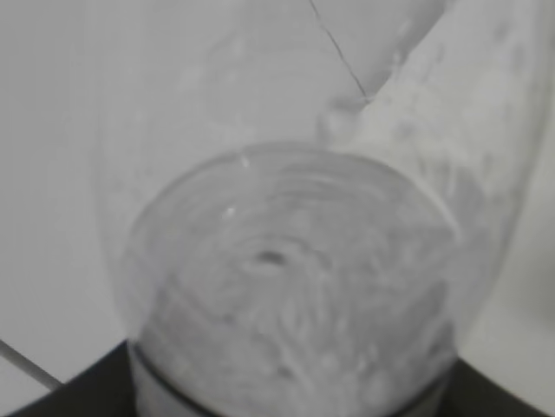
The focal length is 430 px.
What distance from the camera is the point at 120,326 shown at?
329mm

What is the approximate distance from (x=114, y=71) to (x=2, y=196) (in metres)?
0.11

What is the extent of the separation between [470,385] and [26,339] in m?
0.31

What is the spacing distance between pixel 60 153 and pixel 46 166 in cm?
1.3

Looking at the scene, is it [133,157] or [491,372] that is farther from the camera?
[133,157]

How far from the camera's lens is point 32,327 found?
0.970 feet

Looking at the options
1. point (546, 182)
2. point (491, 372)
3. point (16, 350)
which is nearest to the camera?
point (491, 372)

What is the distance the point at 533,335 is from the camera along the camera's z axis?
18.6 centimetres

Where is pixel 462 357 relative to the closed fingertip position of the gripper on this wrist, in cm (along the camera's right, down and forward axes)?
(8.2, 4.3, 7.6)

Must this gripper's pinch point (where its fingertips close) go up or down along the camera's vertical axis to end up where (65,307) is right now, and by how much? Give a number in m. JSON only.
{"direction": "down", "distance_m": 0.049}

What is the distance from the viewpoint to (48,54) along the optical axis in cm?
29.7

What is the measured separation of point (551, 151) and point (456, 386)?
24.1cm

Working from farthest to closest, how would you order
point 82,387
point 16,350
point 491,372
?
point 16,350 → point 491,372 → point 82,387

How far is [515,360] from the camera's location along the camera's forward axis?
182 mm

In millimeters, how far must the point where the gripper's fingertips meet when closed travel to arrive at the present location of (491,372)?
119

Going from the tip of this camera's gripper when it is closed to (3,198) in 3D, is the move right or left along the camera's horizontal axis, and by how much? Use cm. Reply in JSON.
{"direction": "left", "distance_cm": 18.4}

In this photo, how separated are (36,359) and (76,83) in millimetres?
194

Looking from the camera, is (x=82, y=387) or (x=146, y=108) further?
(x=146, y=108)

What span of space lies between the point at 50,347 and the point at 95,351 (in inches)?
1.24

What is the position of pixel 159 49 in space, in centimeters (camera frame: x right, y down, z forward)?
(-8.8, -10.8, 32.1)

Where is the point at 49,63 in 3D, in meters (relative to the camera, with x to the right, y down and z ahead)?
(-0.157, -0.090, 0.298)

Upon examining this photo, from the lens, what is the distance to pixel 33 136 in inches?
11.62

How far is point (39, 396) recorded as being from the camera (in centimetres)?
29.9

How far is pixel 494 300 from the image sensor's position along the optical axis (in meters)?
0.21

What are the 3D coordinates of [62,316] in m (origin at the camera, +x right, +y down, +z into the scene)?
(-0.153, 0.087, 0.306)

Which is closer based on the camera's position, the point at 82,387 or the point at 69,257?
the point at 82,387

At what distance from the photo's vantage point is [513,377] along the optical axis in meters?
0.18
